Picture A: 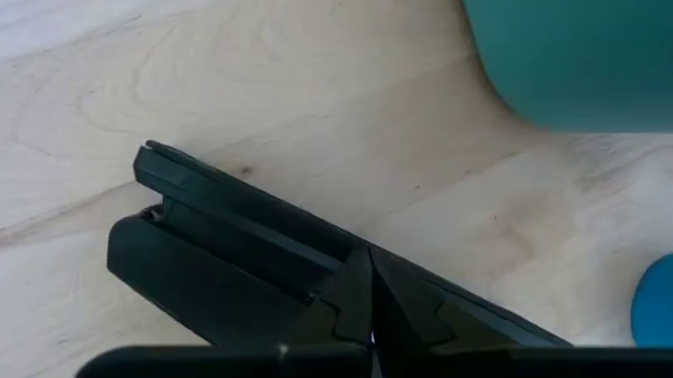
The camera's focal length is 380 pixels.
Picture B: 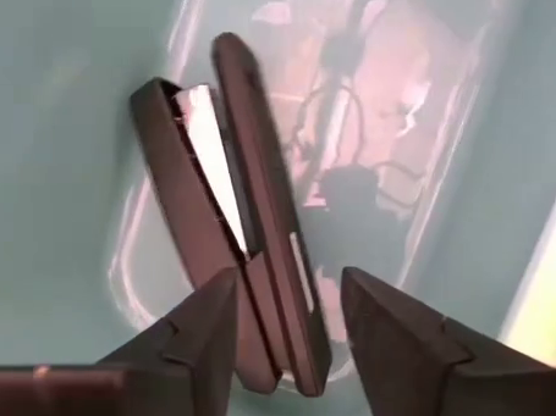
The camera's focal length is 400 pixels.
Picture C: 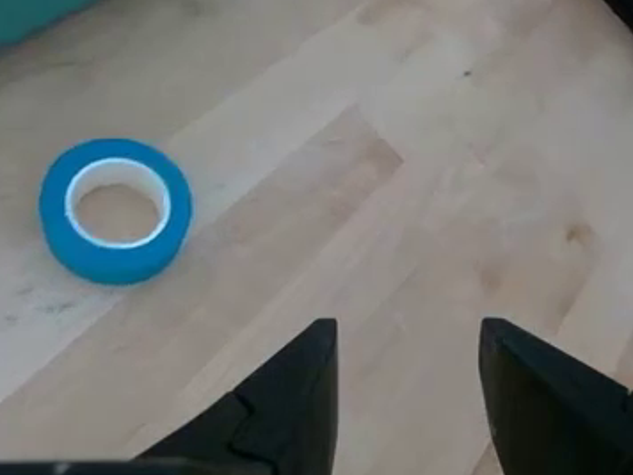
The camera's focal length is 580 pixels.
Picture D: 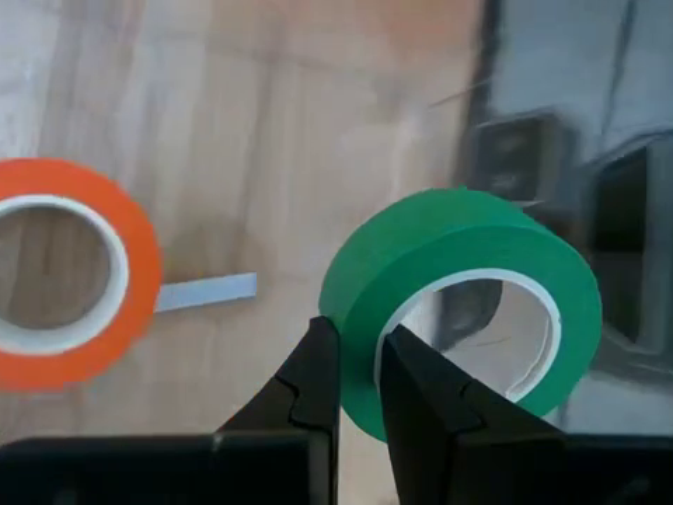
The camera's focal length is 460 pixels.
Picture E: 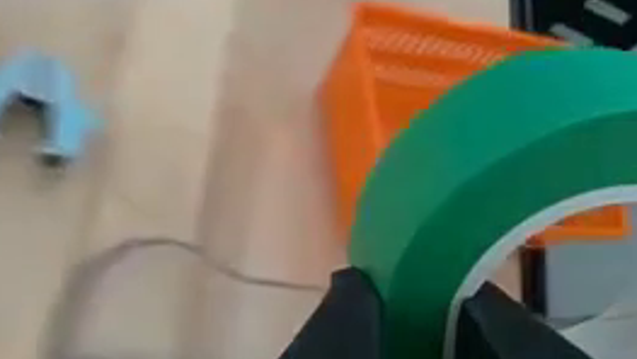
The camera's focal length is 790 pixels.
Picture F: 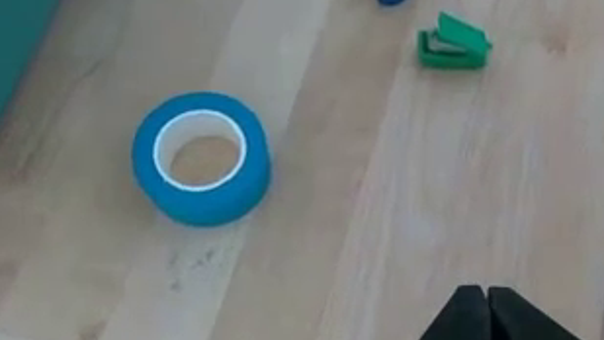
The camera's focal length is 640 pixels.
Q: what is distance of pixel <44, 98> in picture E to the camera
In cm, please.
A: 31cm
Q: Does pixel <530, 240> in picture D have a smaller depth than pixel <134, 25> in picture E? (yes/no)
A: yes
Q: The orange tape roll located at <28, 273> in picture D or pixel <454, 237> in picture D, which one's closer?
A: pixel <454, 237> in picture D
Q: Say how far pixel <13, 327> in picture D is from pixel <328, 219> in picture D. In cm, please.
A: 12cm
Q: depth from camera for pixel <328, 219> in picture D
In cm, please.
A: 20cm
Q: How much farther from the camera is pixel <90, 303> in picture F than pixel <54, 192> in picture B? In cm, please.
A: 14cm
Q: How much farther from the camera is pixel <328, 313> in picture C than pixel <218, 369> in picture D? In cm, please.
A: 12cm
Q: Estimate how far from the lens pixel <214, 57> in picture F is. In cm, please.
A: 36cm
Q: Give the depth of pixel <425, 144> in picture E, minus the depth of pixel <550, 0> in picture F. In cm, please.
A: -27cm
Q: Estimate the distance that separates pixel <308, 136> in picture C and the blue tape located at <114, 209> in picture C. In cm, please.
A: 11cm
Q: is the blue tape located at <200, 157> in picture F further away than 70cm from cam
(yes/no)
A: no
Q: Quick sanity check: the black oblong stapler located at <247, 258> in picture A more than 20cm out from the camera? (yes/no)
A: no
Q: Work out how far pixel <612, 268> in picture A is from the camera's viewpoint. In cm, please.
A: 15cm
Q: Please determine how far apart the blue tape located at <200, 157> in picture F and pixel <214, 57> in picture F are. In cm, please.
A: 6cm
